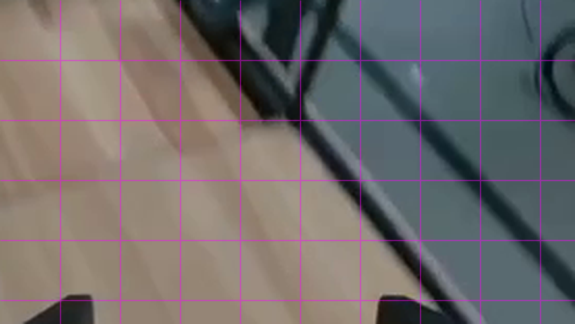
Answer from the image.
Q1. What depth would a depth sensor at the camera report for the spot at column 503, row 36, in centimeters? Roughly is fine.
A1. 218 cm

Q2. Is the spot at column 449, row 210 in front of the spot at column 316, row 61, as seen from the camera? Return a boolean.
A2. false

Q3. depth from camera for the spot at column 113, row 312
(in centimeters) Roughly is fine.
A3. 28 cm

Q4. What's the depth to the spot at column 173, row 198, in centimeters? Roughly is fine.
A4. 33 cm

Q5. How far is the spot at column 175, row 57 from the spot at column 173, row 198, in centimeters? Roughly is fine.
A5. 18 cm

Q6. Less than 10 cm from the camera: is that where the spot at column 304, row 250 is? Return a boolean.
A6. false

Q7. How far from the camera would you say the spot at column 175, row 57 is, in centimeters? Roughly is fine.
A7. 48 cm

